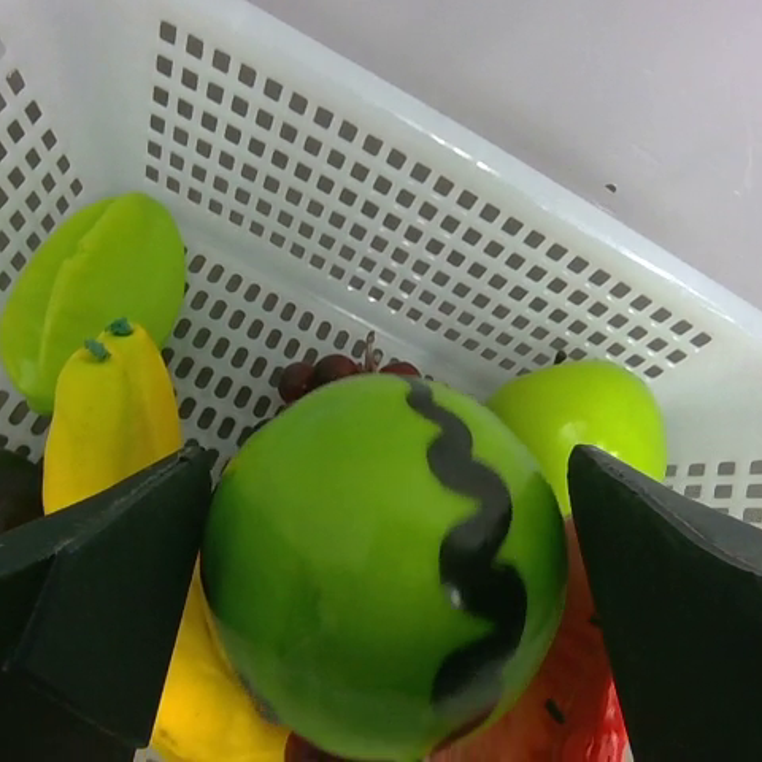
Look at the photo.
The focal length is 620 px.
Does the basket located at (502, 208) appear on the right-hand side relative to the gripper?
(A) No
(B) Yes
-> (B)
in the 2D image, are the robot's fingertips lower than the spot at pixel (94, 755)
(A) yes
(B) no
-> (B)
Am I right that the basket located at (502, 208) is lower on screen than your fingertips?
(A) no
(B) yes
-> (A)
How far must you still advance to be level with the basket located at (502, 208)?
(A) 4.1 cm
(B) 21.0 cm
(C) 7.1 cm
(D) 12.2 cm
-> (D)
